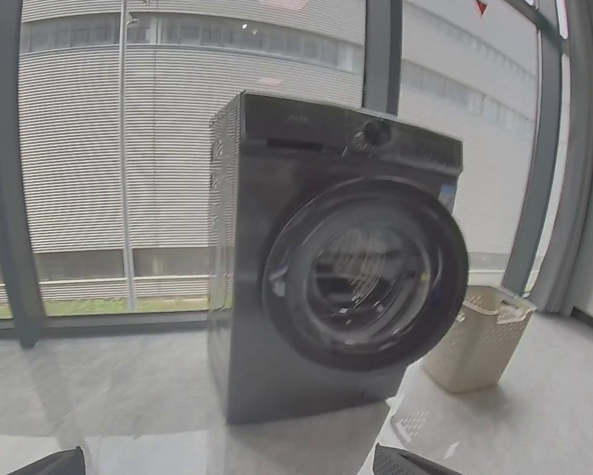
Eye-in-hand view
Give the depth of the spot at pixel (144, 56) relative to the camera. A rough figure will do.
about 0.98 m
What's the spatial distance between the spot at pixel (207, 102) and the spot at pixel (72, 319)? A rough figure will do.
about 1.05 m
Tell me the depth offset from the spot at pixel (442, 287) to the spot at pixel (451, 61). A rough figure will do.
about 0.76 m
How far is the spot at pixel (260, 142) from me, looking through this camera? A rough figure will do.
about 0.57 m
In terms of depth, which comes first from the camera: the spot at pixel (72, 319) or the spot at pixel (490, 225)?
the spot at pixel (72, 319)
